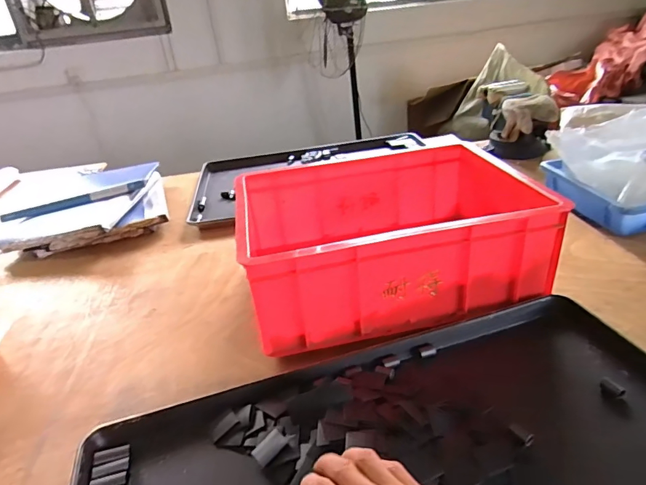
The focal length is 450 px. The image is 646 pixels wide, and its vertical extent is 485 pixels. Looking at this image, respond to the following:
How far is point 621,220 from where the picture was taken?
771 millimetres

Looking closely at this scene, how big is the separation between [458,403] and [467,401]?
13mm

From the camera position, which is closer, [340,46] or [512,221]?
[512,221]

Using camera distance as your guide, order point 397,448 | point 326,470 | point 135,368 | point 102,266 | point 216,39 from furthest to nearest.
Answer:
1. point 216,39
2. point 102,266
3. point 135,368
4. point 397,448
5. point 326,470

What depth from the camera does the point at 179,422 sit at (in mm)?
491

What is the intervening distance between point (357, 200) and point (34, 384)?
0.546 metres

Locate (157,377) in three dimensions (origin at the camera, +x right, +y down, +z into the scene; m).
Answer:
(-0.210, 0.171, 0.570)

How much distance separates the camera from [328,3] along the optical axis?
2279 mm

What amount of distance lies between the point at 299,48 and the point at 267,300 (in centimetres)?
240.4

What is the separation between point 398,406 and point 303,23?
2464 mm

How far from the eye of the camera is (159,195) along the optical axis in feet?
3.418

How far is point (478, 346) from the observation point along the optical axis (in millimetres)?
554

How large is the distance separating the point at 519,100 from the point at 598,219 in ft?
1.327

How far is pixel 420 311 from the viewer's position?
1.905 feet

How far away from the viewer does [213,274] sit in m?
0.779

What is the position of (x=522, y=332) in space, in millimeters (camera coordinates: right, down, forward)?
(251, 113, 567)

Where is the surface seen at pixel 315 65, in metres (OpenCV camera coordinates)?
(-0.044, -1.019, 2.591)

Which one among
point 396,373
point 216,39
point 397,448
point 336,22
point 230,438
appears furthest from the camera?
point 216,39

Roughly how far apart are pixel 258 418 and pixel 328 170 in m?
0.416

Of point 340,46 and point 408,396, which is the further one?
point 340,46

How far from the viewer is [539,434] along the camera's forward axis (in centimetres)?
43.9

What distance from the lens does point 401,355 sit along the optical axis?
1.776ft

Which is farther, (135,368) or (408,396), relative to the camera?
(135,368)
